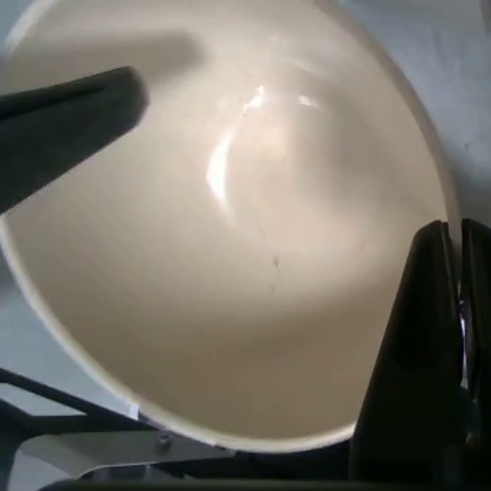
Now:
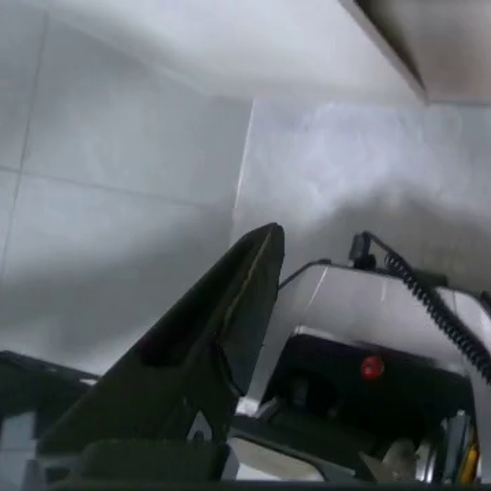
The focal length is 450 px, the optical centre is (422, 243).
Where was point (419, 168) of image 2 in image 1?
[448, 108]
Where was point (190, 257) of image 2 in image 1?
hidden
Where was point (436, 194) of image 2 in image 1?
[464, 145]
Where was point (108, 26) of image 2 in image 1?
out of view
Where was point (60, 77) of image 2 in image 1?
out of view
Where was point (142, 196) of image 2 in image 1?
hidden
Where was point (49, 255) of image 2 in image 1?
out of view
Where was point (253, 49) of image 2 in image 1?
out of view
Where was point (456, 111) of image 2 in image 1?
out of view
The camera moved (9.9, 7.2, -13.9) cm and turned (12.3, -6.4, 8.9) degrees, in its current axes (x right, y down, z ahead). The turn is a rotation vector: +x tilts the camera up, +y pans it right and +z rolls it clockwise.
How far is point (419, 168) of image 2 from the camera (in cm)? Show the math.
In image 1: (448, 108)
Lens distortion: small
Without the rotation = (448, 108) rotated by (-12.3, 6.4, -8.9) degrees = (484, 201)
Shift in x = 484 - 419 = 65 px
Pixels from centre = 484 - 422 = 62 px
Depth = (focal length · move right - pixels from centre · move ahead) / shift = (450 · 9.9 - 62 · (-13.9)) / 65 = (4455 - (-861.8)) / 65 = 5316.8 / 65 = 81.8 cm
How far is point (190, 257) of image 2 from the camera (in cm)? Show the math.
In image 1: hidden, so can't triangulate
Estimated depth ≈ 85.3 cm
